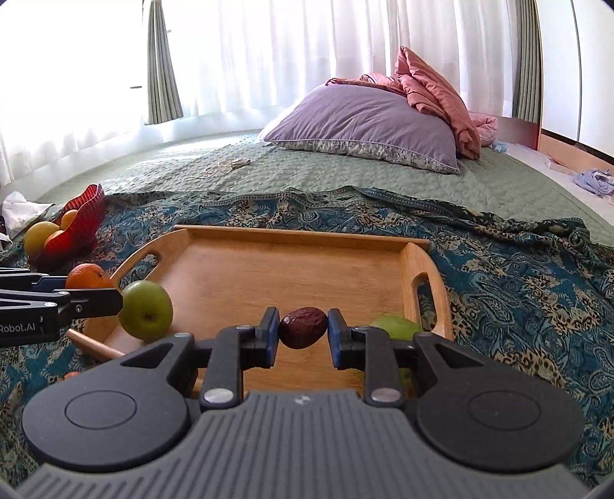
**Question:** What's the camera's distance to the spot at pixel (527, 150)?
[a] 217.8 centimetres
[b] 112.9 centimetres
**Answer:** [b] 112.9 centimetres

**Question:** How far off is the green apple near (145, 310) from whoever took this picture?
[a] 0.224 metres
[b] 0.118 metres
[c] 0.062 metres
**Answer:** [a] 0.224 metres

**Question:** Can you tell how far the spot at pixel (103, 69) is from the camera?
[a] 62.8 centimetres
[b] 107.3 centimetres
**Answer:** [b] 107.3 centimetres

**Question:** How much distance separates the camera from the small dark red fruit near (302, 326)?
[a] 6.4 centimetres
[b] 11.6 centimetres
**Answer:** [b] 11.6 centimetres

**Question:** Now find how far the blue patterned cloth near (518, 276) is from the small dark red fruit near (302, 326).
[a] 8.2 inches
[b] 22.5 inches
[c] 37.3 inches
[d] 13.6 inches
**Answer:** [d] 13.6 inches

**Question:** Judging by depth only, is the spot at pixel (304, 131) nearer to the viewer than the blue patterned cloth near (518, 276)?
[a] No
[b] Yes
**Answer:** [a] No

